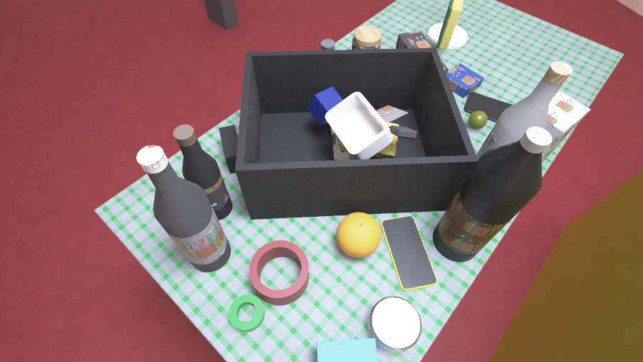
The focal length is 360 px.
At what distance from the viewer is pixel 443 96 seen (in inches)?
27.43

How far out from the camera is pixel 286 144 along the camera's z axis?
0.82 m

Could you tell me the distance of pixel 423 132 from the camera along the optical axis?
816mm

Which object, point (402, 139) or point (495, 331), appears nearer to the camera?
point (402, 139)

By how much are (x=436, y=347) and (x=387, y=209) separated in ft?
2.84

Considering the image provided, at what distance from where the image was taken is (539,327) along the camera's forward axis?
1.08 meters

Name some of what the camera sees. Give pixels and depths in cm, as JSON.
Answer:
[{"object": "can", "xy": [394, 325], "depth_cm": 57.6}, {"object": "bottle", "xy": [203, 171], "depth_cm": 58.8}, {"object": "block", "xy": [324, 104], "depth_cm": 73.3}, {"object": "card", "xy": [390, 113], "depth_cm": 77.0}]

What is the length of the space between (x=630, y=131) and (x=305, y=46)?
1891 millimetres

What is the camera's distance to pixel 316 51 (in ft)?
2.44

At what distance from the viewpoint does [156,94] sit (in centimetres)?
200.6

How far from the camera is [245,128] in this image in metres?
0.62

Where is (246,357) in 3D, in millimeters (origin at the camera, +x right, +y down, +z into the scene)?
(-121, 285, 578)

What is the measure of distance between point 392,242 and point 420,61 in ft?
1.28

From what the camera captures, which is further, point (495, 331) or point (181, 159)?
point (495, 331)

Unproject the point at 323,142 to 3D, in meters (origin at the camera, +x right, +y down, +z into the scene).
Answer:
(0.004, -0.089, 0.825)

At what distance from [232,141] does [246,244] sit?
21.8cm

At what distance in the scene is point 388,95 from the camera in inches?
33.36
